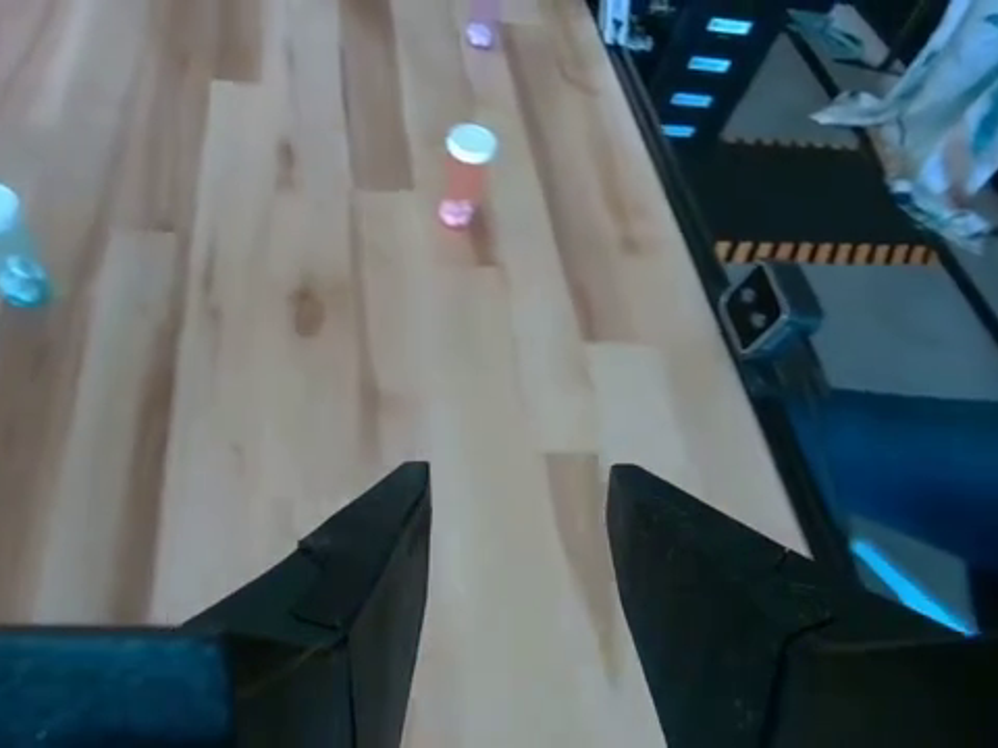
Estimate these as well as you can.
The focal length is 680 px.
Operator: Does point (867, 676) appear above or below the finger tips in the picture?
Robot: below
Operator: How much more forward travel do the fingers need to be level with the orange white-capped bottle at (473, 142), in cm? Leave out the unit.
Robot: 30.9
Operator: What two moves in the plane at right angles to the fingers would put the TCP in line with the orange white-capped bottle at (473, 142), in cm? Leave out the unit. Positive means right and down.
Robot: (-1.0, -5.2)
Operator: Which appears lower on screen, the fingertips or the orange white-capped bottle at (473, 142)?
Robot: the fingertips
